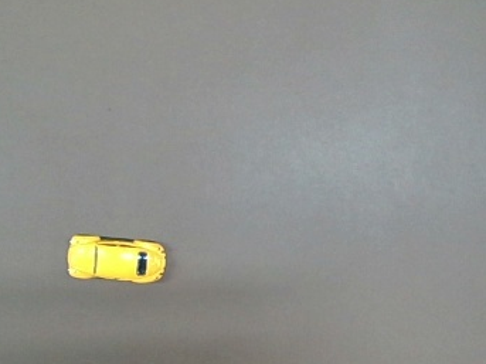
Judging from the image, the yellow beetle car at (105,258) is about 10.5 cm long.
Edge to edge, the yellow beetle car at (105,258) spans 4.4 cm.
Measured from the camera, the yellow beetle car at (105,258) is 57.7 cm away.
